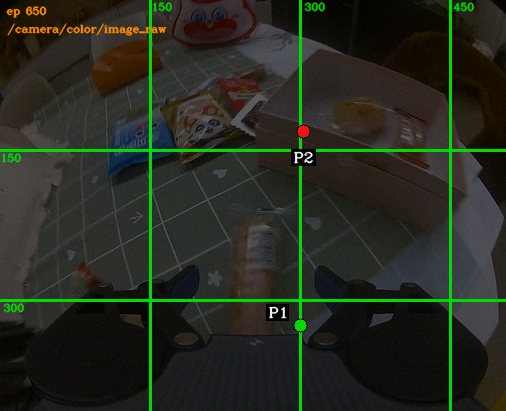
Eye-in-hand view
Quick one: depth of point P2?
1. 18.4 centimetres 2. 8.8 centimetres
1

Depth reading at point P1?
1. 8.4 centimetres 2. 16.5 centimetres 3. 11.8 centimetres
2

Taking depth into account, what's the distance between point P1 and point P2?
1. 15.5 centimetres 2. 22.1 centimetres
1

